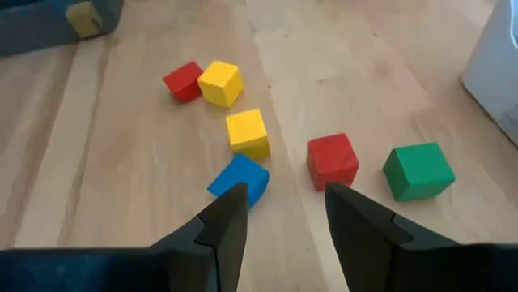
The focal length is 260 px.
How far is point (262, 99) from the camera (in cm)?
26.4
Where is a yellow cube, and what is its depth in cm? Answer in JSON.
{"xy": [220, 81], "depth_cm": 24.2}
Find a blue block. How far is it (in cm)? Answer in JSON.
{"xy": [244, 170], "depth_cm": 19.7}
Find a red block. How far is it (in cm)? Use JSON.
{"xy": [180, 80], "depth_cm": 26.3}
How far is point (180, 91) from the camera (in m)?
0.259
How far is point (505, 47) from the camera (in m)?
0.190
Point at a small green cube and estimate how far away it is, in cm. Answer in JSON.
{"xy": [419, 174], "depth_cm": 17.0}
